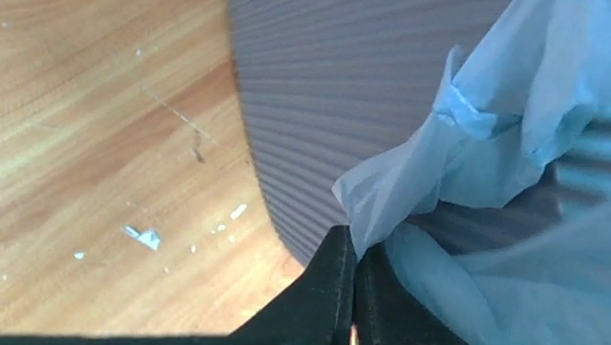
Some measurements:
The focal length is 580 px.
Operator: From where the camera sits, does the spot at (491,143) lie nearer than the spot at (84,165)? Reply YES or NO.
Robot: YES
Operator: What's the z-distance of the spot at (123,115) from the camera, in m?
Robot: 0.253
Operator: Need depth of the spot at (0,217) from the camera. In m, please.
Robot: 0.241
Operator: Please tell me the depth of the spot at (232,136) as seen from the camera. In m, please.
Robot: 0.272
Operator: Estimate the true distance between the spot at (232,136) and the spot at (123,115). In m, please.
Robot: 0.048
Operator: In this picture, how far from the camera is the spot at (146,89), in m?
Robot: 0.255
